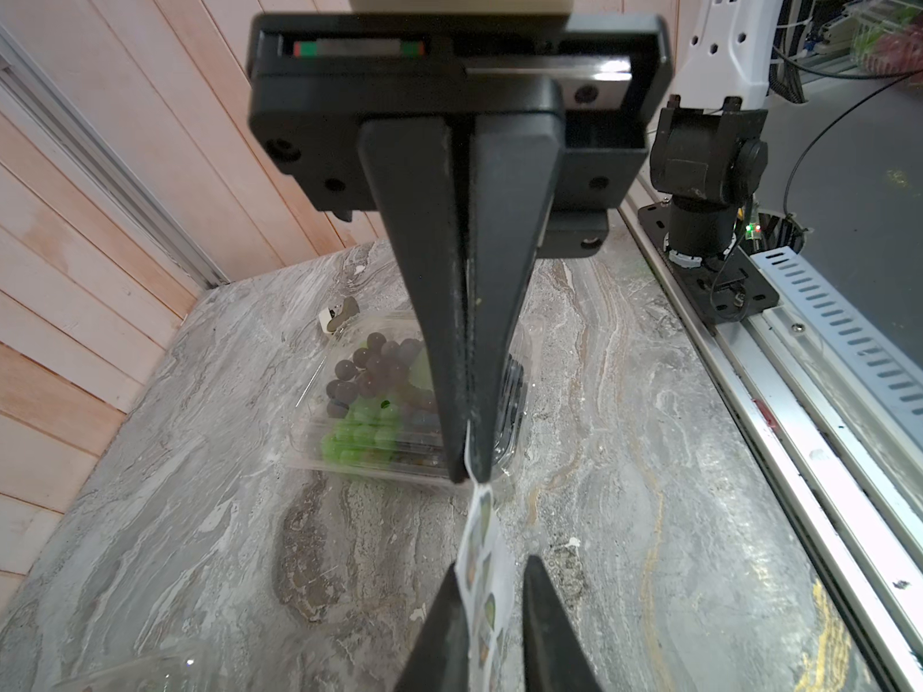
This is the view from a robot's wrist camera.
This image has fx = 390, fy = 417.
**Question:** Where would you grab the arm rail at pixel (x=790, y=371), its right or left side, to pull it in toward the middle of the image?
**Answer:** Left.

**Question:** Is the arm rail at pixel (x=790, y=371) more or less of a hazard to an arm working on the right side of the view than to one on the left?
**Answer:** More.

